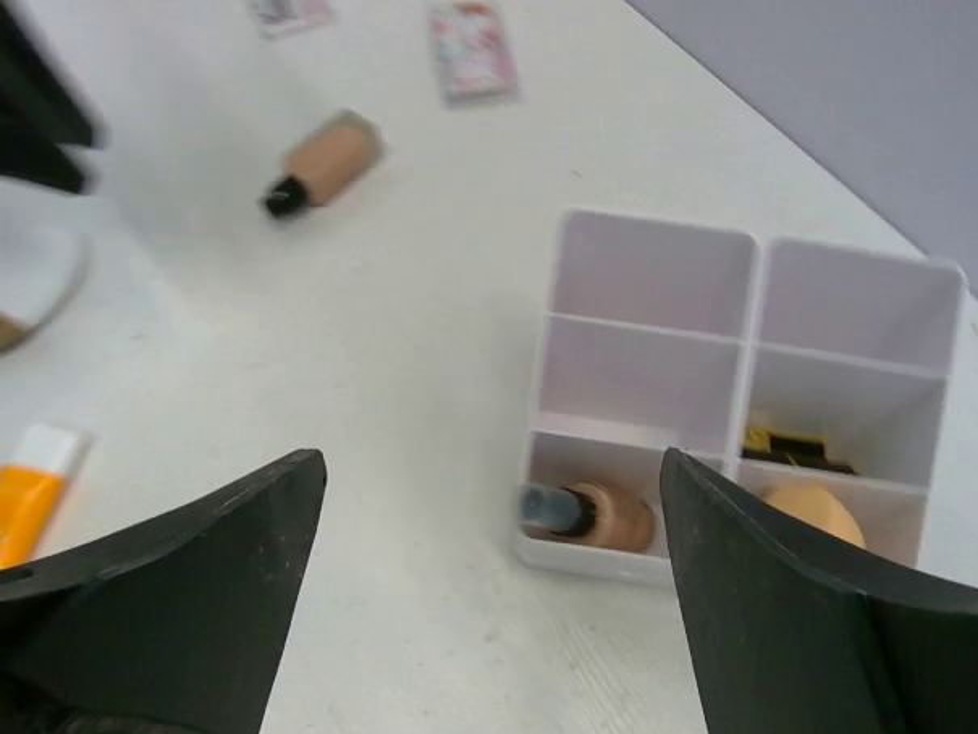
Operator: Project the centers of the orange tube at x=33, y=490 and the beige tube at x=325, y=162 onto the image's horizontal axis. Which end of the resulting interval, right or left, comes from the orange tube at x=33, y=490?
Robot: Left
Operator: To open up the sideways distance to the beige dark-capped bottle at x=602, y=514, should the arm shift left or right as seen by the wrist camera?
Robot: Left
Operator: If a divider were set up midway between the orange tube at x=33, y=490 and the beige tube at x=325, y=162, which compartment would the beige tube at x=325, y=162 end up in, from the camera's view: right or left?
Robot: Right
